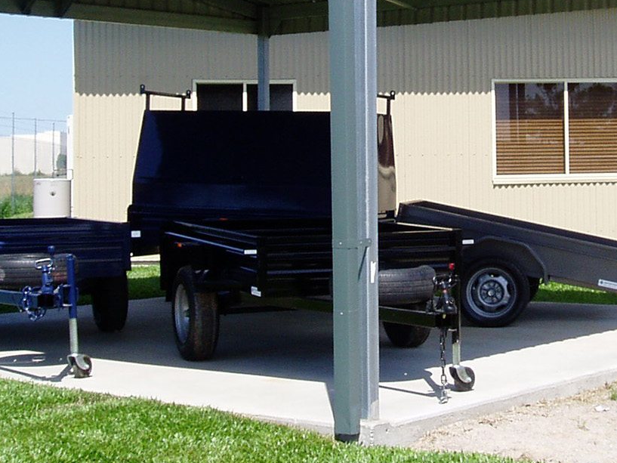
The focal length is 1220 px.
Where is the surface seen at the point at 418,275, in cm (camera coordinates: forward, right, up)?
(907, 81, -32)

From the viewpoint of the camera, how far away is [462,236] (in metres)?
10.6

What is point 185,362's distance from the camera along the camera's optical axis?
10636 mm

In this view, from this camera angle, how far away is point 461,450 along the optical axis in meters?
7.61

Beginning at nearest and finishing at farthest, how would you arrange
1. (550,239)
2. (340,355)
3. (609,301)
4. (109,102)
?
(340,355), (550,239), (609,301), (109,102)

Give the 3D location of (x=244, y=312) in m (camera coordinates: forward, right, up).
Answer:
(10.62, -0.54, -0.69)

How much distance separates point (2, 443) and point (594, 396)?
436cm

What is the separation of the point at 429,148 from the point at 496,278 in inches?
236

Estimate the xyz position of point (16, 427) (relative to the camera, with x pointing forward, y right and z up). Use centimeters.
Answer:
(812, -187, -126)

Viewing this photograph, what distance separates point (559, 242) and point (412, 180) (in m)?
6.32

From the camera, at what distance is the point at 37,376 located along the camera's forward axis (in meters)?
10.1

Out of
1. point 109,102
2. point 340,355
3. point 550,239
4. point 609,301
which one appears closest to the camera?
point 340,355

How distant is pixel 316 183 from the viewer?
41.2ft

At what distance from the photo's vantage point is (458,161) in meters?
18.3

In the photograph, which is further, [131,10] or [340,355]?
[131,10]

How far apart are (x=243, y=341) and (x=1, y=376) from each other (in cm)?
263

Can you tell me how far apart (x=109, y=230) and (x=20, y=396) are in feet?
9.38

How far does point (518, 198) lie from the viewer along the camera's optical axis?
60.0 feet

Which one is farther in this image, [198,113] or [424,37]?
[424,37]

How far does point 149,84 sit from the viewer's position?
18097 millimetres

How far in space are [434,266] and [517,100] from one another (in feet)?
30.5

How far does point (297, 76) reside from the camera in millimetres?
18278

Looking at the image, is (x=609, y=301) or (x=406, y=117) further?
(x=406, y=117)
